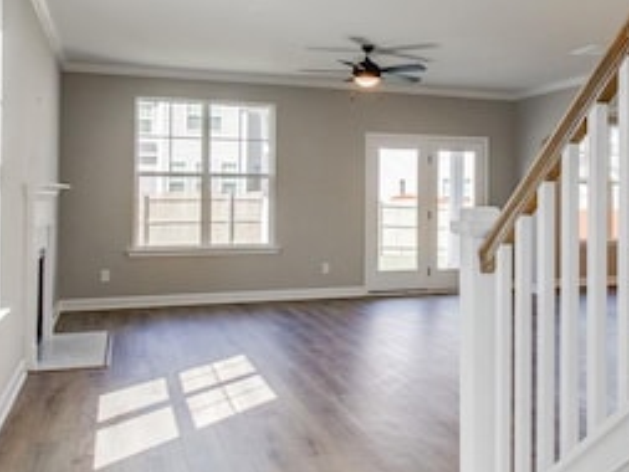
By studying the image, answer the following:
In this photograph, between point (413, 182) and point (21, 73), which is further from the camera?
point (413, 182)

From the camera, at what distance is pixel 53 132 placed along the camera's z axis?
773cm

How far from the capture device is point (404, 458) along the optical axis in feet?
11.7

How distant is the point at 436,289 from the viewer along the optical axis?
31.7ft

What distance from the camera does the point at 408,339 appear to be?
6498mm

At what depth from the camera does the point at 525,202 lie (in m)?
1.72

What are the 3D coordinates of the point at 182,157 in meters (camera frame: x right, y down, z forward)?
(-1.37, -0.86, 8.95)

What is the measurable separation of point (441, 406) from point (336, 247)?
5.11 metres

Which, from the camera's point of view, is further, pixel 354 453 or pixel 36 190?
pixel 36 190

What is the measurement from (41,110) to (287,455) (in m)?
3.91

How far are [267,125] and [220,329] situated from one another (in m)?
2.86

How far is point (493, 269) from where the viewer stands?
1.97 meters

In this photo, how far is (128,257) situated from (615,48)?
788cm

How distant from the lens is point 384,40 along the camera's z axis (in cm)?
681

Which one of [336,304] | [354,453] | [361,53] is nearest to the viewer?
[354,453]

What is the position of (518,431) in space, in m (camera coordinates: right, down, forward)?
(0.51, 0.48, 1.87)

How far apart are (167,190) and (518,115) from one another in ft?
14.5

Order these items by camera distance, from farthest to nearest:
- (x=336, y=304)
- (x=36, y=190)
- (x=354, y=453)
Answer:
(x=336, y=304), (x=36, y=190), (x=354, y=453)

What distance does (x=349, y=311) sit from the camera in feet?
26.7

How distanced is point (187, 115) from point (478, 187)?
362cm

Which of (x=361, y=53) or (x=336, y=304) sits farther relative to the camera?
(x=336, y=304)

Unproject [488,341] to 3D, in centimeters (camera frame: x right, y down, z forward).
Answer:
(46, 28, 200)

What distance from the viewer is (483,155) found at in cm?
979
